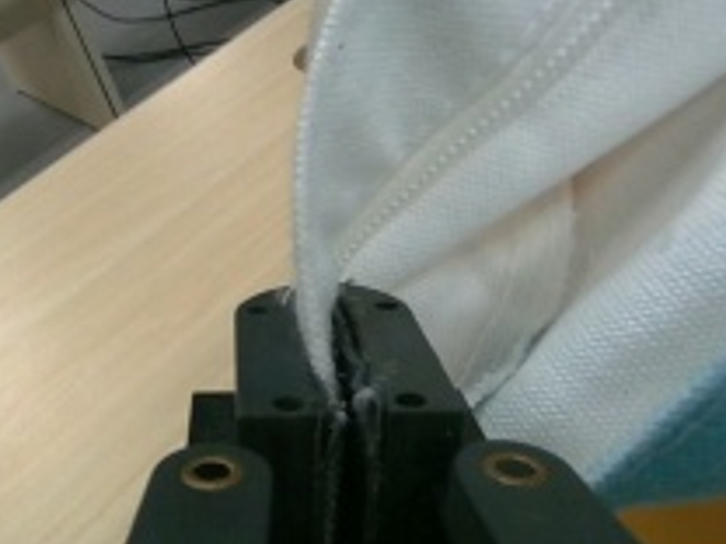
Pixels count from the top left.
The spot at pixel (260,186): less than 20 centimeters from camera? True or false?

false

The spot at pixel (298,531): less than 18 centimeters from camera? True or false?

true

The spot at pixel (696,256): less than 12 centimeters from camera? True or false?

true

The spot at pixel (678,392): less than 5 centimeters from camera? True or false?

false

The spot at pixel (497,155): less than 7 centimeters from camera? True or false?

false

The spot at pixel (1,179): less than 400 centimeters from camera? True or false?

true

